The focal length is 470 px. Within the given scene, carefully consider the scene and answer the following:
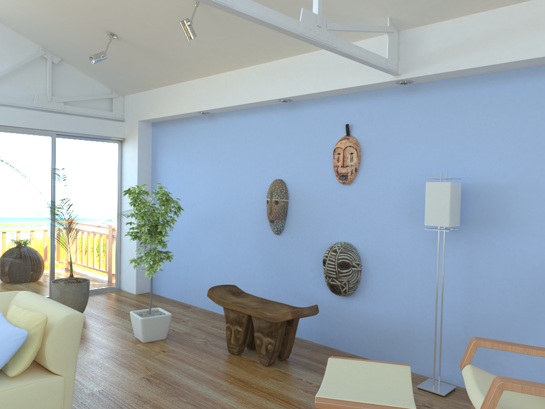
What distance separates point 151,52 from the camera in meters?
4.83

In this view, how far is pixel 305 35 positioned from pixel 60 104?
13.0 feet

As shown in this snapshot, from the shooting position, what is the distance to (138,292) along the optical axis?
19.8ft

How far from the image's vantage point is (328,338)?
4.17m

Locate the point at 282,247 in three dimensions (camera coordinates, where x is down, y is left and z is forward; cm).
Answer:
(42, -10, 453)

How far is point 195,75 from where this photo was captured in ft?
16.5

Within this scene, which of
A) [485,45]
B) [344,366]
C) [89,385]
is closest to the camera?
[344,366]

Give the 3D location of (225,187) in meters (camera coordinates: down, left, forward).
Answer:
(-0.19, 0.50, 5.10)

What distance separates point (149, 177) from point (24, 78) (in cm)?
179

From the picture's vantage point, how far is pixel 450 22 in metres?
3.19

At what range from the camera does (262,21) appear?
7.90 feet

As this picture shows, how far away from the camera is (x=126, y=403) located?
9.78 ft

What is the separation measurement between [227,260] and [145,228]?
1272 millimetres

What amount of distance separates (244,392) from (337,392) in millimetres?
1111

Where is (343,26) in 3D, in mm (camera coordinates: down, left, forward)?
(-1106, -438, 2932)

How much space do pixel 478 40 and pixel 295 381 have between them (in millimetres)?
2636

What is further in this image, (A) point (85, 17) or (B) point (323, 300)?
(A) point (85, 17)

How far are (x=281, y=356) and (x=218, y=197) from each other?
203 cm

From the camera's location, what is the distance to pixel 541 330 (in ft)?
9.86

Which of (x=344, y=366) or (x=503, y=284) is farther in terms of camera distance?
(x=503, y=284)

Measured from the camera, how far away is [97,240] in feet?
19.9

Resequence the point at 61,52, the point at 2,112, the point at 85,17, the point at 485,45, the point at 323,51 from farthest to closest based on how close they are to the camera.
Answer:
the point at 61,52 > the point at 2,112 > the point at 85,17 > the point at 323,51 > the point at 485,45

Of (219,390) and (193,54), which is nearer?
(219,390)
